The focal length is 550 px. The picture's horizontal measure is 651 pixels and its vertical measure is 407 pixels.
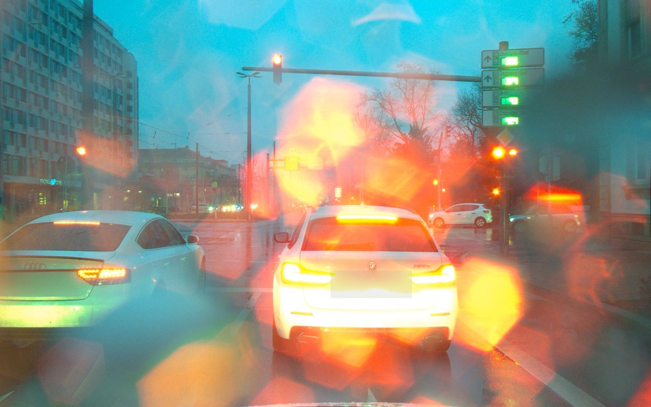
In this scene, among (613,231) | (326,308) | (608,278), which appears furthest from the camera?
(613,231)

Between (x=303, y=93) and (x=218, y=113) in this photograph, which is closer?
(x=218, y=113)

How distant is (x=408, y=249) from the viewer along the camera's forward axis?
16.0 feet

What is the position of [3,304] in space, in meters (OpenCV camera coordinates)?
(-2.93, 0.89, 4.90)

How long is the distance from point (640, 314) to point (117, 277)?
6528mm

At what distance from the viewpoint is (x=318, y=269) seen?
487 centimetres

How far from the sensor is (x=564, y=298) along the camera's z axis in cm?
916

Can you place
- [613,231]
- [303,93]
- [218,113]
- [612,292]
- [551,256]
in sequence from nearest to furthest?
[612,292]
[551,256]
[613,231]
[218,113]
[303,93]

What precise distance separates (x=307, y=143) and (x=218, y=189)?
22540 mm

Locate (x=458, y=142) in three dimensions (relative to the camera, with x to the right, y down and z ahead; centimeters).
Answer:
(389, -168, 1671)

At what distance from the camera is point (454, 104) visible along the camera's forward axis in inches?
654

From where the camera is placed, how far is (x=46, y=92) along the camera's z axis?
77.7 metres

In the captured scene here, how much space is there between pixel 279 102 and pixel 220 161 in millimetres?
25640

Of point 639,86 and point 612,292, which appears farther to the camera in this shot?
point 639,86

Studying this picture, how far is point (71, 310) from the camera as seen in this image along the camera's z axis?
4.92 meters

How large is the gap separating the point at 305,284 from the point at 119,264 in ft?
5.94

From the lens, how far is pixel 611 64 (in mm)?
15339

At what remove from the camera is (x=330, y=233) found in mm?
4965

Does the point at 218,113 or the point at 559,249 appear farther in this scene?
the point at 218,113

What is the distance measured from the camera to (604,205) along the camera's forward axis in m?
18.5

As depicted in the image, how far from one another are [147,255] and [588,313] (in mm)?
6247

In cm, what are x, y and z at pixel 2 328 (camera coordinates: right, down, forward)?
(-294, 109, 492)

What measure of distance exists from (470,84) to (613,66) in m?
5.33
